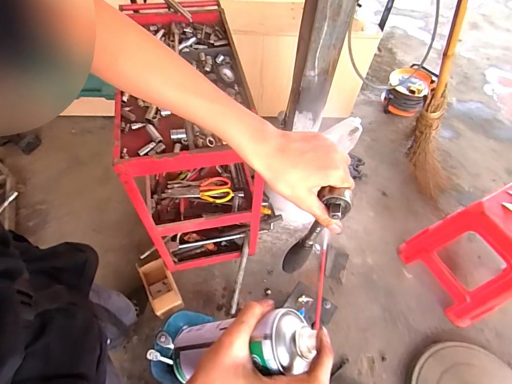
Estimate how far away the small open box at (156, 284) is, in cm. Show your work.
Edges: (150, 261), (170, 312)
True span across the line of sight: about 22.4 cm
Span in the image = sqrt((170 - 150)^2 + (312 - 261)^2) = 55 px
Focal length: about 310 px
Depth = focal length * true span / span in the image = 310 * 22.4 / 55 = 126.3 cm
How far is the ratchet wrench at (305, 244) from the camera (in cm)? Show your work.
Edges: (337, 187), (292, 273)
True span across the line of sight: about 13.5 cm
Span in the image = sqrt((337 - 292)^2 + (273 - 187)^2) = 97 px
Depth = focal length * true span / span in the image = 310 * 13.5 / 97 = 43.1 cm
